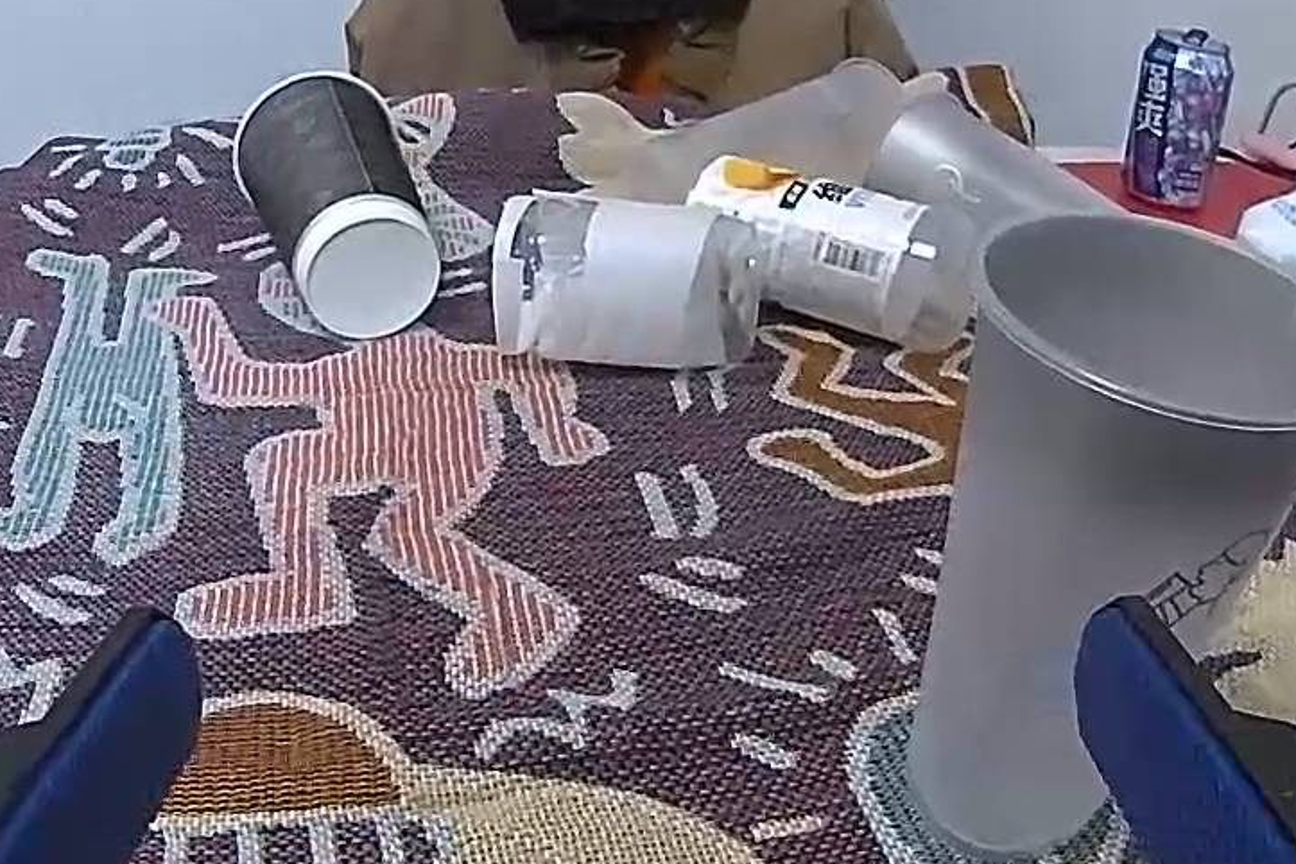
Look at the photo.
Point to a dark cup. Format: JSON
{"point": [339, 207]}
